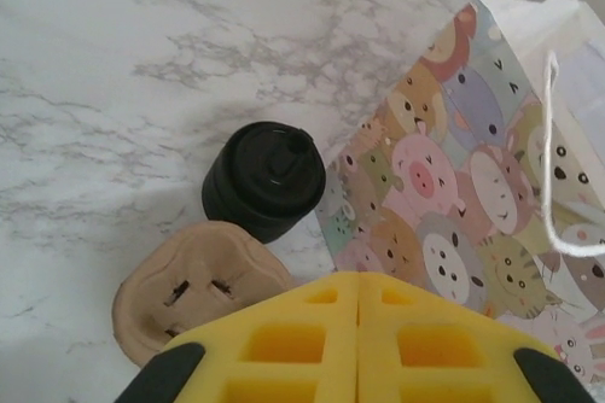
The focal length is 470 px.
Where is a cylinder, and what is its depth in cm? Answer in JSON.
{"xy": [263, 177], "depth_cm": 36.4}
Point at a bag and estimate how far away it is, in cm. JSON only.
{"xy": [490, 200], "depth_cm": 27.6}
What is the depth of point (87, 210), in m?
0.363
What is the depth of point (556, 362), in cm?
6.2
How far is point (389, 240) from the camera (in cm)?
37.4
